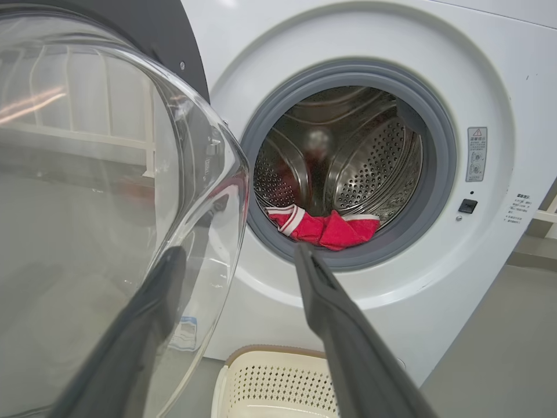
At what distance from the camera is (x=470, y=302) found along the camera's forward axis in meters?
0.519

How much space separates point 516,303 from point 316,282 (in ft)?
4.332

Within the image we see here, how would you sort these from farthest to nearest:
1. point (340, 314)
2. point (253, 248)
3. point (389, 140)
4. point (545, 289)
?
point (545, 289)
point (389, 140)
point (253, 248)
point (340, 314)

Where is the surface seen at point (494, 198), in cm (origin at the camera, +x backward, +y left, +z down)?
(-44.6, -31.4, -1.6)

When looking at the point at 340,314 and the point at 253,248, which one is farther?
the point at 253,248

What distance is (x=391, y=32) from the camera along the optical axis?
355mm

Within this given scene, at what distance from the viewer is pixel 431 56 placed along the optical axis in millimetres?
368

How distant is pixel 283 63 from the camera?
368 mm

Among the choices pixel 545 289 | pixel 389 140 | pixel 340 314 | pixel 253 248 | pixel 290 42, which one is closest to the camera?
pixel 340 314

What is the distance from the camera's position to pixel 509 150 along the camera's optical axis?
41.1cm

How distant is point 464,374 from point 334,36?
83.1 centimetres

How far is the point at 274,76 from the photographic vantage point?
37.6 cm

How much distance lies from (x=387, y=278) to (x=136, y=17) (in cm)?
51.1

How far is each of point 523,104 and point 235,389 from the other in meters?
0.632

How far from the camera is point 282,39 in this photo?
1.161ft

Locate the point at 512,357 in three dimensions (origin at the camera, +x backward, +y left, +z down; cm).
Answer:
(-83.3, -63.9, 40.6)

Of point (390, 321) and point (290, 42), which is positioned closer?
point (290, 42)

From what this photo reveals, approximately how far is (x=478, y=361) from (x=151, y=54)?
1000mm

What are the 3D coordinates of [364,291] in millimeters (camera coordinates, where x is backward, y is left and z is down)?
(-535, -152, 148)

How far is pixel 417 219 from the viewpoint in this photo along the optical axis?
1.548ft

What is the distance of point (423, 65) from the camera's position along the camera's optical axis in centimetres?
37.2

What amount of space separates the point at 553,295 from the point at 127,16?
160.2 centimetres
